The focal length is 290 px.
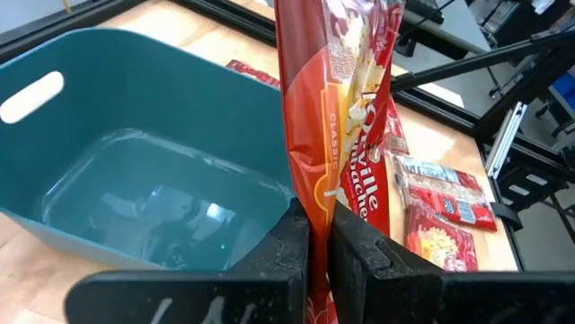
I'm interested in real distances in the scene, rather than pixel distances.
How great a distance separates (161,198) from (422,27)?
840 millimetres

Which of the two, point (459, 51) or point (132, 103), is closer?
point (132, 103)

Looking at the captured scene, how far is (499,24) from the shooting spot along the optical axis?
4.21 m

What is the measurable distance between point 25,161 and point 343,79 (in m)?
0.28

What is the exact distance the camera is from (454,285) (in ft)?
0.11

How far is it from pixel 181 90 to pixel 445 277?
317 millimetres

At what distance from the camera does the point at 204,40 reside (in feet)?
1.70

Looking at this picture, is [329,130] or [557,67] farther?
[557,67]

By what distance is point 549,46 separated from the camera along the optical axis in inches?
18.70

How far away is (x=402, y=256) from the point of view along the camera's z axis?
0.208ft

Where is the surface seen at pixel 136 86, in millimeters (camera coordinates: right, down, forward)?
(-162, -82, 305)

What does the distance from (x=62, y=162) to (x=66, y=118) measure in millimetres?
43

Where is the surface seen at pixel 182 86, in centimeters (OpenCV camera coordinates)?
(-11.2, -8.2, 30.5)

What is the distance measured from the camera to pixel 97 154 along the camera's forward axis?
1.018 feet

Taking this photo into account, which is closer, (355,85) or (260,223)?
(355,85)

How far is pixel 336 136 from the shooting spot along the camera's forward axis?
8.3 centimetres

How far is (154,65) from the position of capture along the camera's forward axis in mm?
292
